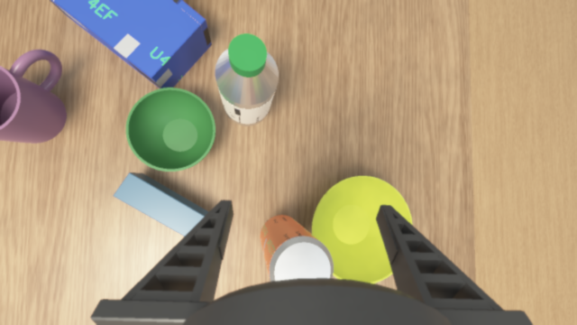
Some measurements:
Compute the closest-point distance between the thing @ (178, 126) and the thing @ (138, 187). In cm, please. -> ~1.6 centimetres
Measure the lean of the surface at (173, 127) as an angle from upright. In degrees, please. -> ~90 deg
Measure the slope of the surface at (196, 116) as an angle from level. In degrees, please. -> ~46 deg
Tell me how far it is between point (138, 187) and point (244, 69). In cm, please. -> ~17.8 centimetres
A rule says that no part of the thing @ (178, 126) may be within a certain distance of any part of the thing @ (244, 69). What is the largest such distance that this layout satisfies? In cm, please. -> ~1.6 centimetres
